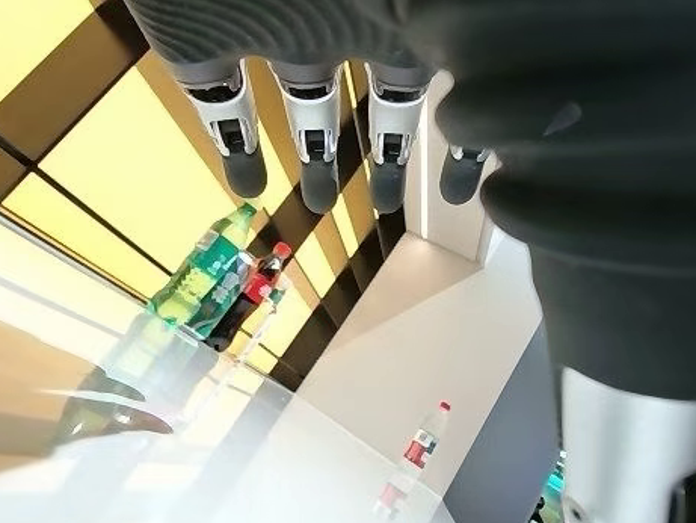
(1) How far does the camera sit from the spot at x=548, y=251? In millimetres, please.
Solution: 67 mm
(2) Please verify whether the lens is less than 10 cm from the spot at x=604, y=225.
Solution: yes
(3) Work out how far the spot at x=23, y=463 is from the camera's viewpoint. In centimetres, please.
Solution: 13.7 cm
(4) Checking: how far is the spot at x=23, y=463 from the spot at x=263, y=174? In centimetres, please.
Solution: 11.8 cm
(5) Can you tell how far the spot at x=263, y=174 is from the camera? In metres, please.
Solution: 0.170 m
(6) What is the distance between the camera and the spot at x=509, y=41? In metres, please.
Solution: 0.055 m
